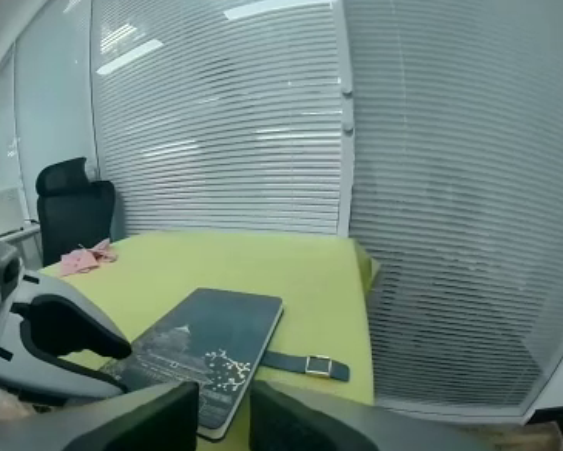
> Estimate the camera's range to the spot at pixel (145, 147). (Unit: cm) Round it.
About 82 cm.
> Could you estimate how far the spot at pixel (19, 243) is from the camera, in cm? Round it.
Estimated at 84 cm.
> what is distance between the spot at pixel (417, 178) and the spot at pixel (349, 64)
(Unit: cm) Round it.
I'd say 37 cm.
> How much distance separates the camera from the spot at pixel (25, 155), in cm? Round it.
Close to 104 cm.
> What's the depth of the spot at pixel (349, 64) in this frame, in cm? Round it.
Maybe 63 cm.
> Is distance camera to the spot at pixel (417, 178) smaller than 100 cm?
yes
